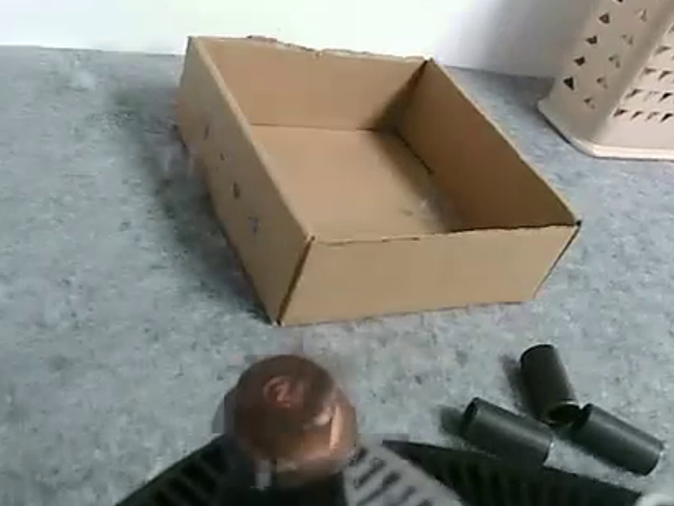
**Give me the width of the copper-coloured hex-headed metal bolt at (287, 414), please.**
2.0 cm

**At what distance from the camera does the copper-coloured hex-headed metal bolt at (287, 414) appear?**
10.3 cm

